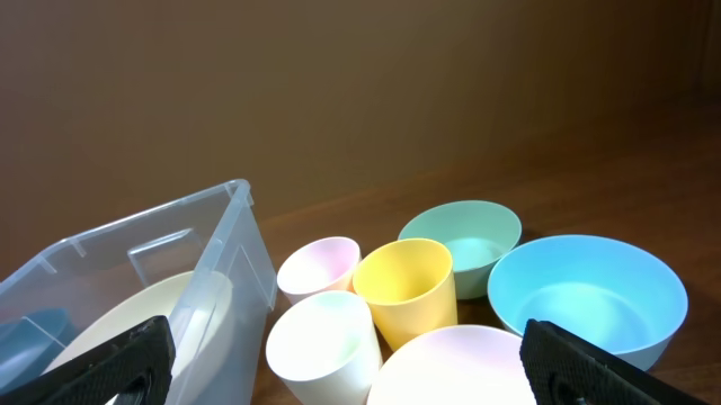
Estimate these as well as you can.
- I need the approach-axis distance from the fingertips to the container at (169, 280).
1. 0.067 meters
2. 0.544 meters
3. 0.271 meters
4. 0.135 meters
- 3.
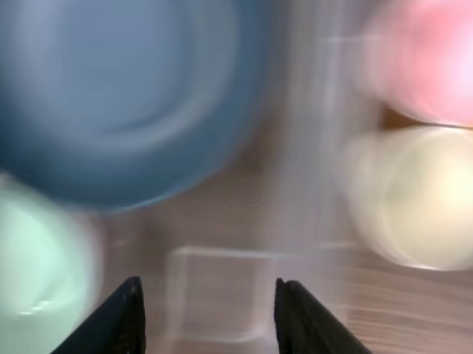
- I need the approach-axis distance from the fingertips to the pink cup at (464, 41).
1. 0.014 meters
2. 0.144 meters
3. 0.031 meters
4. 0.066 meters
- 2.
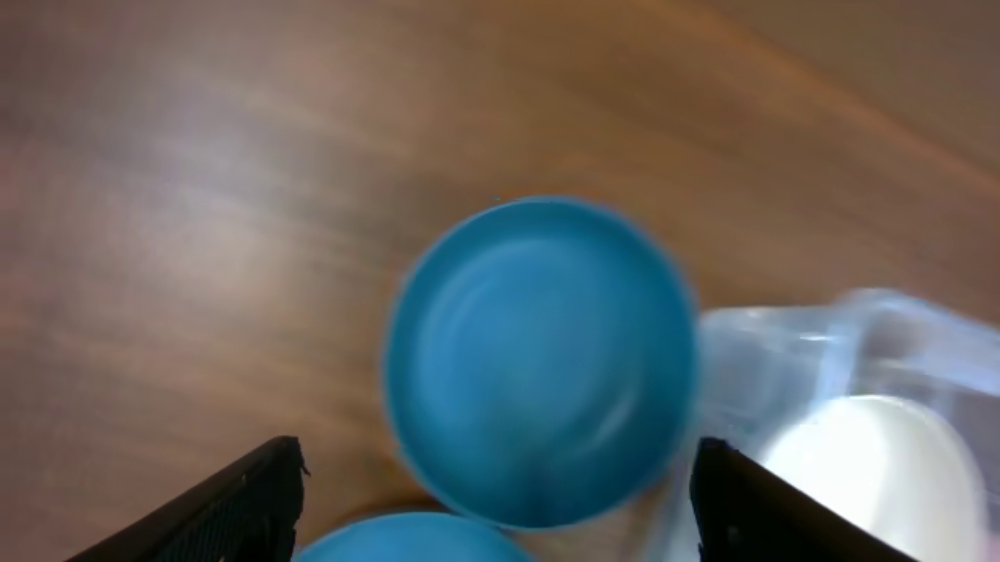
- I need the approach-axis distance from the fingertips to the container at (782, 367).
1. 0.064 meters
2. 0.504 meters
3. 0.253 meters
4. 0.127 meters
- 3.
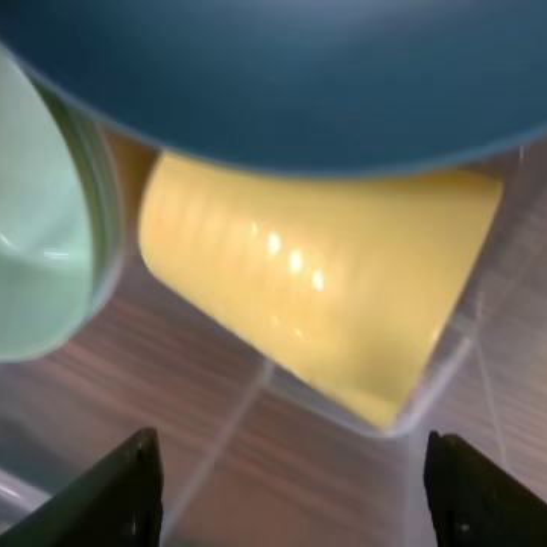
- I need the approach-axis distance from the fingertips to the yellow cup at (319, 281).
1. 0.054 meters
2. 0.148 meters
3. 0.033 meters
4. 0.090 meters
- 3.
